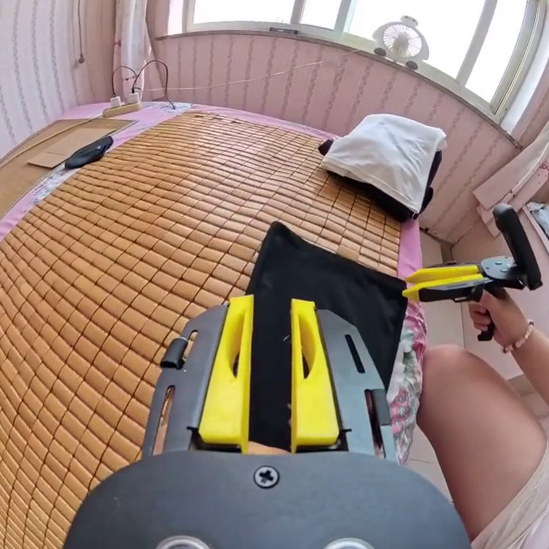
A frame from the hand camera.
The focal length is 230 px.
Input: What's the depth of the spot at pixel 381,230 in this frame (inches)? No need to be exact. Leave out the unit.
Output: 19
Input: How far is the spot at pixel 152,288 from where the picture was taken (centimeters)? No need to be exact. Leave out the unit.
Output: 32
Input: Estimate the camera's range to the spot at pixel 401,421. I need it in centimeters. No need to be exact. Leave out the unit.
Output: 24
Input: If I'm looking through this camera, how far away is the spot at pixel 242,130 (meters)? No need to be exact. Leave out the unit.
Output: 0.70
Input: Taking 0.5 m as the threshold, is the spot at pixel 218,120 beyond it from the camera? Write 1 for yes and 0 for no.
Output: 1
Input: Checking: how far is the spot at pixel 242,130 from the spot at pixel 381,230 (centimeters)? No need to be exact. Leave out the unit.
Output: 57
